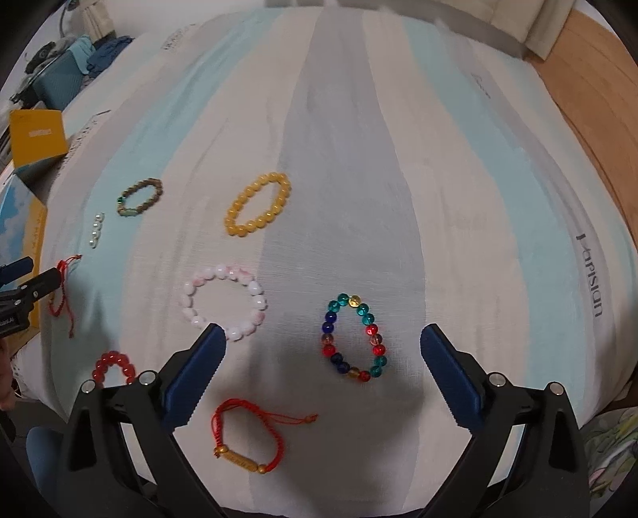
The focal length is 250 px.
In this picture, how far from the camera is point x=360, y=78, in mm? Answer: Maybe 366 millimeters.
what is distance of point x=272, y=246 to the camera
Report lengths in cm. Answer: Looks like 21.5 centimeters.
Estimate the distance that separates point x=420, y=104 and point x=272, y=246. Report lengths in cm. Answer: 36.0 centimeters
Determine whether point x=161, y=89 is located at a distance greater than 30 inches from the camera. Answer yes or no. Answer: No.
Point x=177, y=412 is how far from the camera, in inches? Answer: I'd say 2.3 inches.
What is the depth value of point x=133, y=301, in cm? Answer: Maybe 18.4 centimeters.
